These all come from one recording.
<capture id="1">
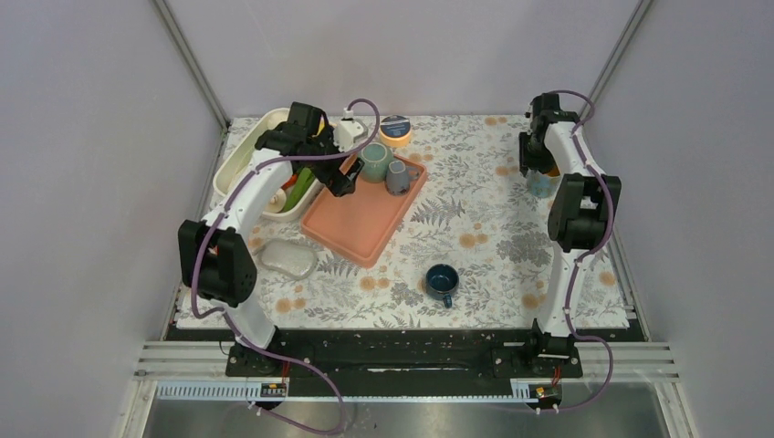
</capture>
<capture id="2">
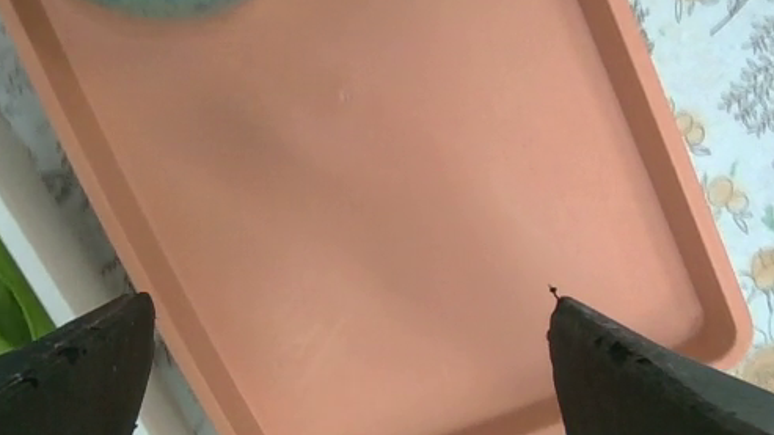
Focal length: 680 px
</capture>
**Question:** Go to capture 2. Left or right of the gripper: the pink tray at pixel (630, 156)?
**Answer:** Right

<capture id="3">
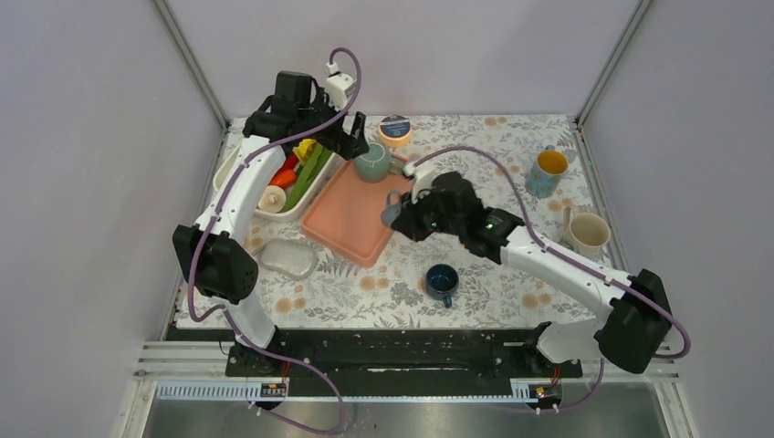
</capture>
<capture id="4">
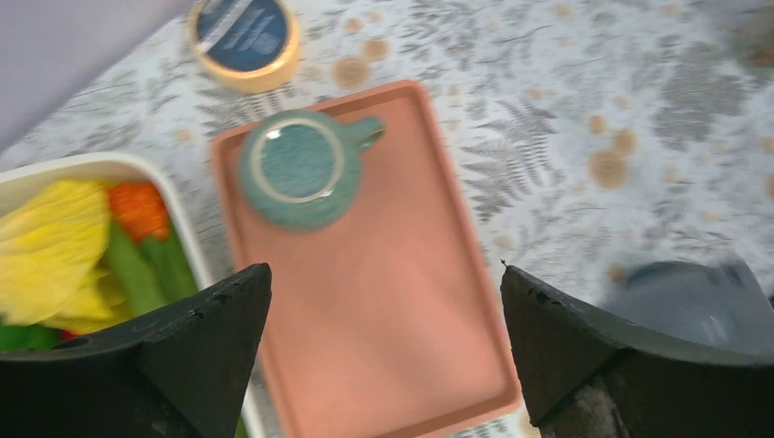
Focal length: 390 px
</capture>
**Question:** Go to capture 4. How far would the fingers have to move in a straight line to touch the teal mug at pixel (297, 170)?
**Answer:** About 0.193 metres

